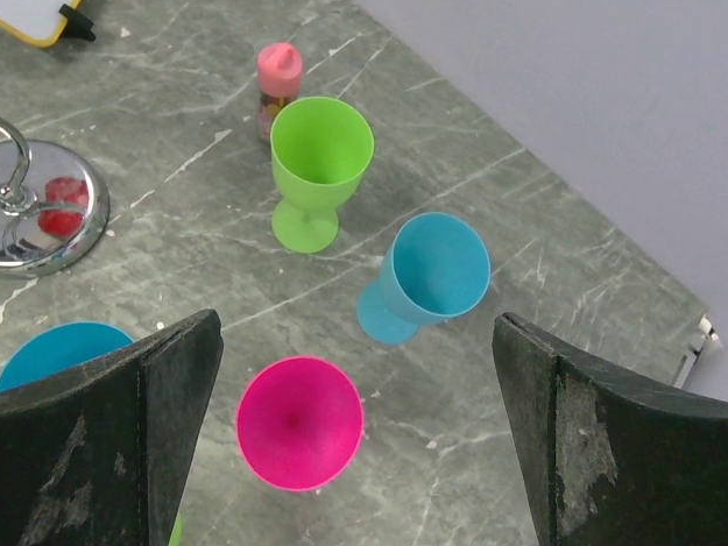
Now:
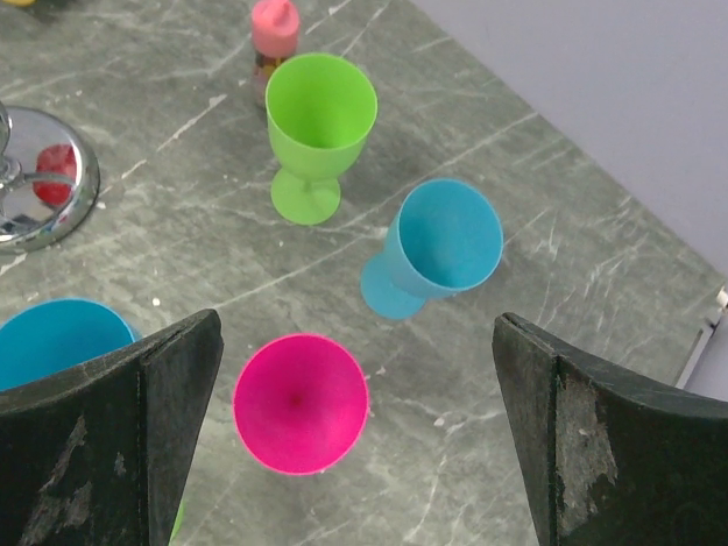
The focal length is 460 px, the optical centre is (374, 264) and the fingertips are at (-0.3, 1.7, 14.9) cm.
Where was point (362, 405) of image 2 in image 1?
[357, 425]
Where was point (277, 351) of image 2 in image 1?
[277, 373]
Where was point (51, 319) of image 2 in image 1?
[62, 341]
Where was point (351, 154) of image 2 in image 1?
[349, 188]
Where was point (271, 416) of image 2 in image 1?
[270, 436]
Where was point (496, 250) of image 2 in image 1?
[484, 279]
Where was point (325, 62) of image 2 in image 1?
[326, 104]
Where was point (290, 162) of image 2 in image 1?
[291, 195]
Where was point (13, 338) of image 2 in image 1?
[26, 360]
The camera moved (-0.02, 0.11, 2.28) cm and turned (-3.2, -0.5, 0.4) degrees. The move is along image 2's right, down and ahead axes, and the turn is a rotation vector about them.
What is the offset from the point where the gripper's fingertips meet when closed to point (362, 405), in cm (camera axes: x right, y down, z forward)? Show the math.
Same point in image 1: (357, 425)
Lens distortion: small
Without the rotation = (357, 425) rotated by (3.2, 0.5, -0.4) degrees = (362, 397)
Parallax in y = 397 - 405 = -8 px, too small to triangulate
Depth ≈ 29.7 cm
Right of the camera = (x - centre x) * depth / focal length = (362 - 374) * 29.7 / 460 = -0.8 cm
Down from the camera = (y - centre y) * depth / focal length = (405 - 264) * 29.7 / 460 = 9.1 cm
From the fingertips = (right, down, depth) - fingertips = (-0.8, 9.1, 29.7) - (-0.3, 1.7, 14.9) = (-0.5, 7.4, 14.8) cm
Would closing now pinch that exact spot? no
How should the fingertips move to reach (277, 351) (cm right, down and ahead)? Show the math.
Same point in image 1: (277, 373)
Lens distortion: small
Without the rotation = (277, 373) rotated by (3.2, 0.5, -0.4) degrees = (283, 347)
Parallax in x = 283 - 277 = 6 px, too small to triangulate
Depth ≈ 29.7 cm
Right of the camera = (x - centre x) * depth / focal length = (277 - 374) * 29.7 / 460 = -6.3 cm
Down from the camera = (y - centre y) * depth / focal length = (351 - 264) * 29.7 / 460 = 5.6 cm
From the fingertips = (right, down, depth) - fingertips = (-6.3, 5.6, 29.7) - (-0.3, 1.7, 14.9) = (-6.0, 3.9, 14.8) cm
Would closing now pinch that exact spot? no
